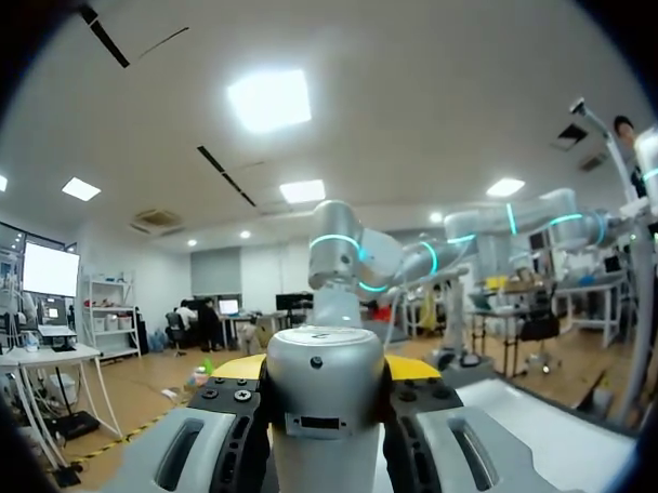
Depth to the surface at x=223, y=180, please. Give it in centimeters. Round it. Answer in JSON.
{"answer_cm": 265}
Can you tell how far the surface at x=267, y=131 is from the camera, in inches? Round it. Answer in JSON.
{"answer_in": 78}
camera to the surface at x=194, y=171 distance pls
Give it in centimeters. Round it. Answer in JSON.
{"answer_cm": 232}
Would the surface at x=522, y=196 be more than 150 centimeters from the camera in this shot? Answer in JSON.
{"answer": true}
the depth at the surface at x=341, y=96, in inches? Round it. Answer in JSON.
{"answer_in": 65}
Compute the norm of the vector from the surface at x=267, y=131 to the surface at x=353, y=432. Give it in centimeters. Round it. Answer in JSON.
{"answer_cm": 233}
